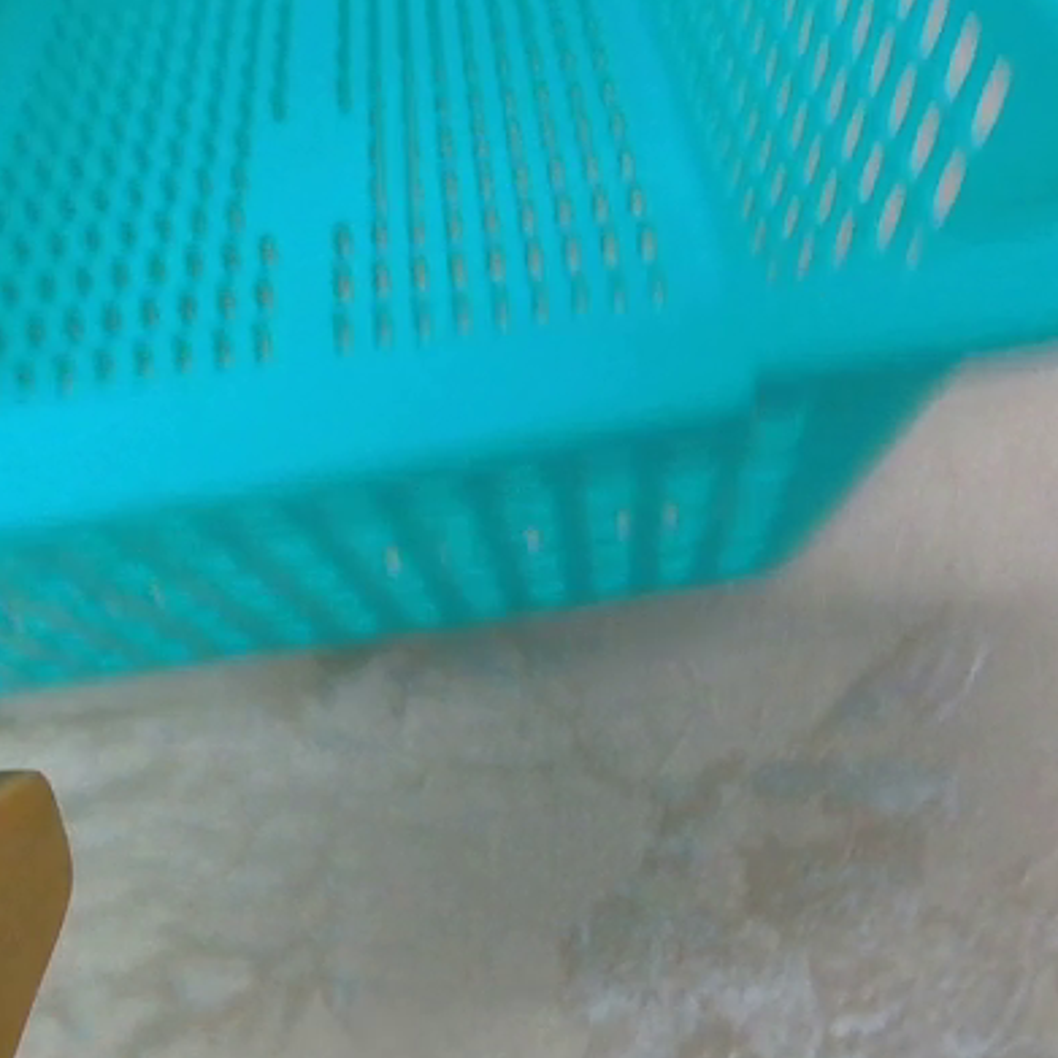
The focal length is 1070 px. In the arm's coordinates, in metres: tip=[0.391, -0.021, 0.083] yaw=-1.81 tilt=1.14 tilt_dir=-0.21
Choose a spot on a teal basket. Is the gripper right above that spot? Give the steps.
Teal basket: pixel (301, 220)
Where the gripper would land: (624, 1007)
Gap right in the picture: about -0.077 m
Gap up in the picture: about 0.174 m
Picture right, in the arm's axes = (cos(yaw), sin(yaw)) = (cos(-1.81), sin(-1.81)) = (-0.237, -0.972)
Picture up, in the arm's axes = (-sin(yaw), cos(yaw)) = (0.972, -0.237)
Move = gap right * picture right + gap up * picture up = -0.077 * (-0.237, -0.972) + 0.174 * (0.972, -0.237) = (0.187, 0.034) m
New position = tip + move = (0.391, -0.021) + (0.187, 0.034) = (0.578, 0.013) m
Length of the move = sqrt(0.187^2 + 0.034^2) = 0.190 m
Lined up (within 0.02 m)? 0.190 >= 0.02, so no
